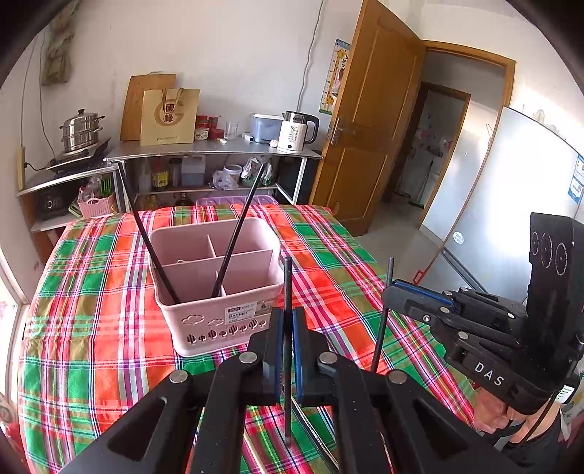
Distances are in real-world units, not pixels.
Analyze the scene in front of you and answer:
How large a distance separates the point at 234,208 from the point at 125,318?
0.400 m

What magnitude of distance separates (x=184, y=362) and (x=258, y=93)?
61.94 inches

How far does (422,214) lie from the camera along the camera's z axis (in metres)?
2.588

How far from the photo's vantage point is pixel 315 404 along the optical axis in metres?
0.065

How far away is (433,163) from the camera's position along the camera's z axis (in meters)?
3.091

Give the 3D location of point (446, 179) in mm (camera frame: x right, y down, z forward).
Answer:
(1913, -919, 2137)

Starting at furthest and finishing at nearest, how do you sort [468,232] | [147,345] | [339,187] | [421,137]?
[421,137] → [339,187] → [468,232] → [147,345]

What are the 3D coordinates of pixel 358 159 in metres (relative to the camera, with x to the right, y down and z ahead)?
(0.483, -0.672, 1.423)

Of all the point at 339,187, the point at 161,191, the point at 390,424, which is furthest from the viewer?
the point at 339,187

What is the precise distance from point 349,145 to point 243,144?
67.3cm

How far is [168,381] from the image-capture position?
0.061 m

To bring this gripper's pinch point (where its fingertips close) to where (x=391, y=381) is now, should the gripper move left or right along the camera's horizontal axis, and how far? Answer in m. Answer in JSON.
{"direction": "right", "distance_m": 0.036}

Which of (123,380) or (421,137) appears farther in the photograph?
(421,137)

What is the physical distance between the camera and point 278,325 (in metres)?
0.101

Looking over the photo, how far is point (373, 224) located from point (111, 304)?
8.134 ft

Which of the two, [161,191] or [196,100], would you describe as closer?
[196,100]

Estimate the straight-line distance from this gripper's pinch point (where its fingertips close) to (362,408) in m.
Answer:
0.081

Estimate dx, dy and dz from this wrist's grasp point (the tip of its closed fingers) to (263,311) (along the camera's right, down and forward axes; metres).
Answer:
(-0.032, 0.036, 0.142)

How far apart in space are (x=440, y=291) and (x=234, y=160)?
59.25 inches

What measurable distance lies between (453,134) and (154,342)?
3807mm

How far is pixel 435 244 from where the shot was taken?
95.66 inches

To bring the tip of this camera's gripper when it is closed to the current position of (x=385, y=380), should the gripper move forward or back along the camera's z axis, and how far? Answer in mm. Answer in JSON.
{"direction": "back", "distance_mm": 65}

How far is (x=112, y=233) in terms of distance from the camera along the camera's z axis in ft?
1.285

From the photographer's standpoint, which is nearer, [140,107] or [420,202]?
[140,107]

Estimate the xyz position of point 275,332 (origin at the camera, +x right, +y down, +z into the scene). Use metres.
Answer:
(-0.006, 0.035, 0.096)

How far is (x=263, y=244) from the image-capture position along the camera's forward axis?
0.293m

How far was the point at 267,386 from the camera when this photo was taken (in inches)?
2.64
